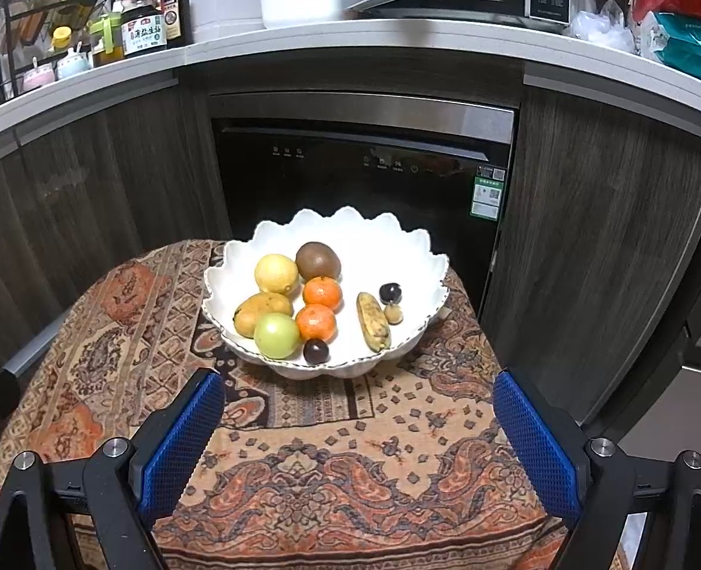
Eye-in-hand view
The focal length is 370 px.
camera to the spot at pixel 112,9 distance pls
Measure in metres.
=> About 0.602 m.
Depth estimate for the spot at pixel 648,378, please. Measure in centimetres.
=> About 47.4 cm.
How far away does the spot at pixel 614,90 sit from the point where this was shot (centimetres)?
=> About 32.8 cm.
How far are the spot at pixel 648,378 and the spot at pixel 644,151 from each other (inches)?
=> About 15.6 in.
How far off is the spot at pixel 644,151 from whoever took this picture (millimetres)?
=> About 350 mm.
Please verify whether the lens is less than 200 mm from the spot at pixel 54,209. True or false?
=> False.
